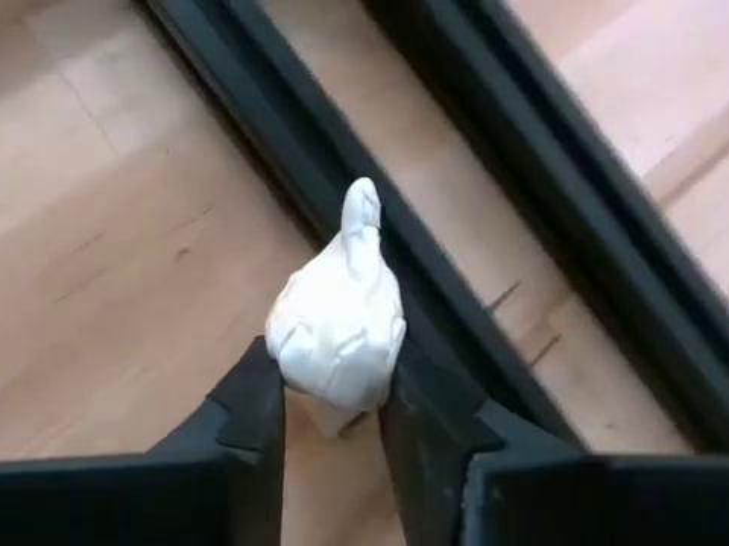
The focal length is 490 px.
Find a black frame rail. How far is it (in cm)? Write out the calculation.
Location: (479, 62)
Endpoints: (545, 243), (632, 179)
Span in pixels = sqrt((632 - 545)^2 + (243 - 179)^2) = 108 px
Physical span: about 3.0 cm
Distance from the camera = focal length * physical span / span in pixels = 490 * 3.0 / 108 = 13.6 cm
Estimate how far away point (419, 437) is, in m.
0.08
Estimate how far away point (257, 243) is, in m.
0.13
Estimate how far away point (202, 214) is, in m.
0.13
